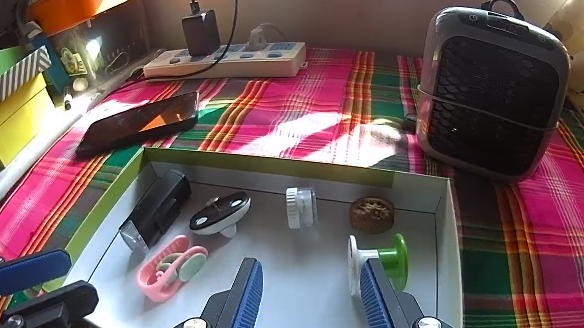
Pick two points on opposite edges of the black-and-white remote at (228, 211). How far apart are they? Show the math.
Physical span ≈ 4.2 cm
Edge pixels: (200, 235), (249, 195)
Span in the image = √((249 - 200)² + (235 - 195)²) = 63 px
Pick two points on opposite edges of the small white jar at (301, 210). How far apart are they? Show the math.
Physical span ≈ 2.5 cm
Edge pixels: (300, 188), (302, 227)
Span in the image = √((302 - 300)² + (227 - 188)²) = 39 px
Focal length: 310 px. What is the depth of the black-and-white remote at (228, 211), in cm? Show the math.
Depth = focal length · physical span / span in the image = 310 · 4.2 / 63 = 20.7 cm
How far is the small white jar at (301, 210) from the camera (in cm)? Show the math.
Depth = focal length · physical span / span in the image = 310 · 2.5 / 39 = 19.9 cm
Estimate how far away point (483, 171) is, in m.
0.226
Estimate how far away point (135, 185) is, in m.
0.228
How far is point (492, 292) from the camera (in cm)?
16.6
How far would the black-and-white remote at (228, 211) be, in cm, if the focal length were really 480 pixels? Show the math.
Depth = focal length · physical span / span in the image = 480 · 4.2 / 63 = 32.0 cm
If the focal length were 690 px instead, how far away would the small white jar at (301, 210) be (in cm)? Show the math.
Depth = focal length · physical span / span in the image = 690 · 2.5 / 39 = 44.2 cm
